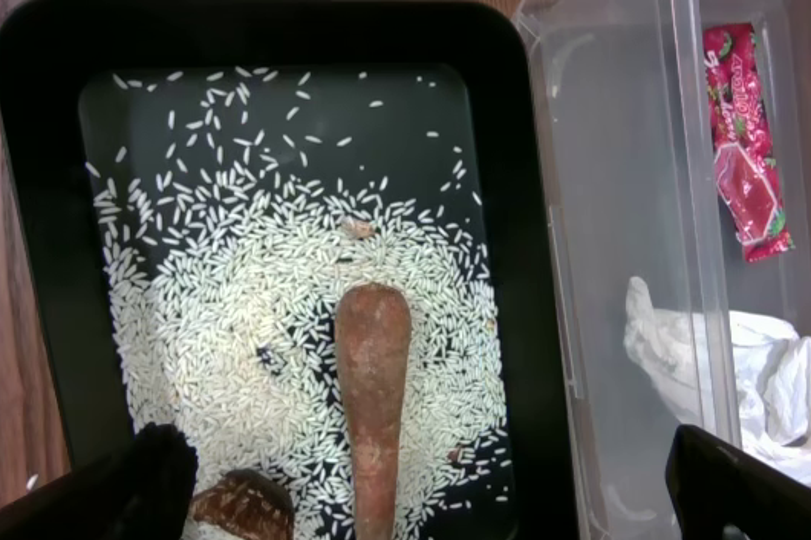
Sideways and up-down adjustment to point the claw at the black tray @ 32,230? Round it. Don't use digits.
=> five inches left and zero inches up
How far is the black tray @ 32,230 beyond where the jaws currently end, along the gripper axis? Round it. Don't use digits.
=> three inches
